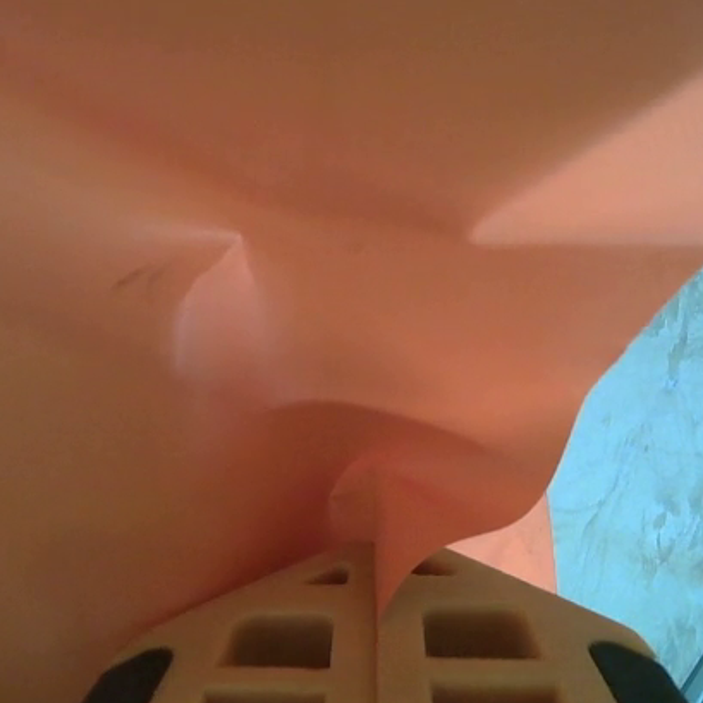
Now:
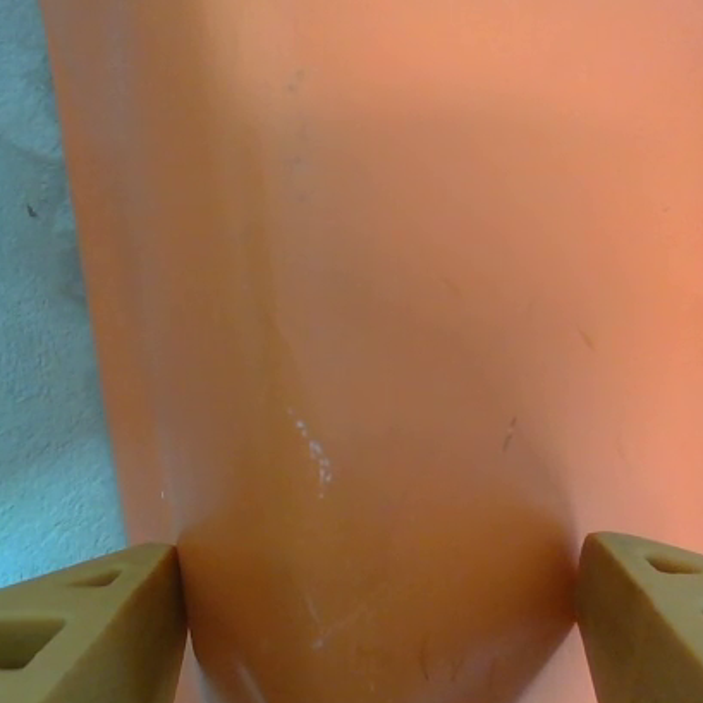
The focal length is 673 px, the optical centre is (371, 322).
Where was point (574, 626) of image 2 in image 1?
moved
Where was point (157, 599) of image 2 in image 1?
on the gripper
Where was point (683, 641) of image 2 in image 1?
on the gripper
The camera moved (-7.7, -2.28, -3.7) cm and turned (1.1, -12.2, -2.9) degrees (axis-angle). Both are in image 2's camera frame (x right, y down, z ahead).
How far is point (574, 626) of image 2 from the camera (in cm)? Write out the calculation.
In image 1: it moved, so can't triangulate
Estimated depth ≈ 9.2 cm
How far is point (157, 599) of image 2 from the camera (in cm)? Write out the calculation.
In image 1: it moves with the camera, so can't triangulate
Estimated depth ≈ 8.3 cm
